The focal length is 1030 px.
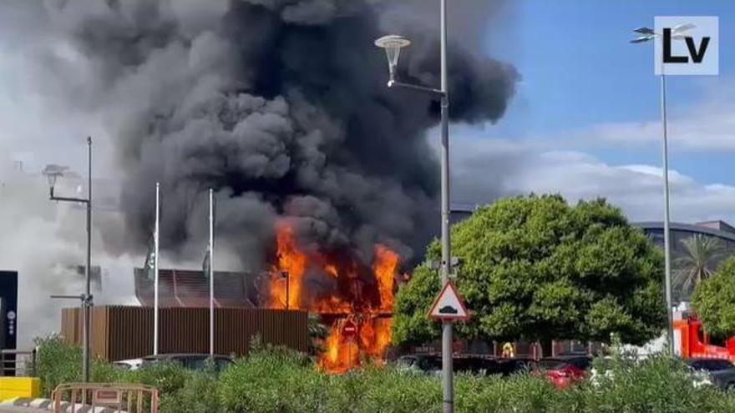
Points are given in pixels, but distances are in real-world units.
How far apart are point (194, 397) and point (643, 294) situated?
64.8 ft

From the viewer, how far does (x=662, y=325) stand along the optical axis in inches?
1382

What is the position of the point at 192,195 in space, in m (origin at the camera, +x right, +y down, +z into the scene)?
(-10.08, -0.63, 59.47)

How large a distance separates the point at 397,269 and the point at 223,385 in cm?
4478

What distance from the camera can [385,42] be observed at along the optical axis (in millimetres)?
14820

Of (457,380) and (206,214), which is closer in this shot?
(457,380)

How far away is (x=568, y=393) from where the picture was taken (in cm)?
1327

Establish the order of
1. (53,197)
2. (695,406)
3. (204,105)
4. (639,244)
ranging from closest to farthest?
(695,406), (53,197), (639,244), (204,105)

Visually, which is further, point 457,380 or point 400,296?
point 400,296

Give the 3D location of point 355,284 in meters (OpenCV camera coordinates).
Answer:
(-0.73, 4.67, 62.12)

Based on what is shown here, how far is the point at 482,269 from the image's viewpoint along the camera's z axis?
35375 millimetres

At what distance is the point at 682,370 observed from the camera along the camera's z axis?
1186 centimetres

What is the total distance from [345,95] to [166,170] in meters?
13.2

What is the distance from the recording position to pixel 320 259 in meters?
61.6

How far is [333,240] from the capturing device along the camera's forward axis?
205 ft

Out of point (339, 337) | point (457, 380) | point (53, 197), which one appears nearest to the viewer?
point (457, 380)

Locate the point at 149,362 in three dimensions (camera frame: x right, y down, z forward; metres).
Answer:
(-5.71, 4.10, 27.09)

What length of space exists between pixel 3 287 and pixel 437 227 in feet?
119

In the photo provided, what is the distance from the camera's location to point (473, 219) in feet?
126

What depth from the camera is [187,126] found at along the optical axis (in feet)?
195

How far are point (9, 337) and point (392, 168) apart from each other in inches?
1377

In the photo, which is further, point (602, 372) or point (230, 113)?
point (230, 113)

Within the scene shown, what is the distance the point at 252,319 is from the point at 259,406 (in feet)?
85.8
